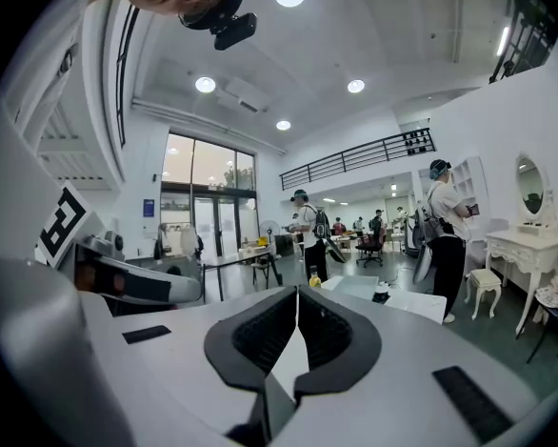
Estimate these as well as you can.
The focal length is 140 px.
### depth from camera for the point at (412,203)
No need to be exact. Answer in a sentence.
Its depth is about 350 cm.

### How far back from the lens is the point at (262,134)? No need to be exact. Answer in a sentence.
The depth is 522 cm.

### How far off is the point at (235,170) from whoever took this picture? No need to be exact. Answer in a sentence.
The camera is 510 cm from the point at (235,170).

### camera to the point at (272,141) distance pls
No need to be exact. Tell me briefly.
Looks like 569 cm.

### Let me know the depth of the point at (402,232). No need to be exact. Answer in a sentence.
I'd estimate 336 cm.

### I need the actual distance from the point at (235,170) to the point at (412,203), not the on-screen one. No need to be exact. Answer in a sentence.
I get 631 cm.

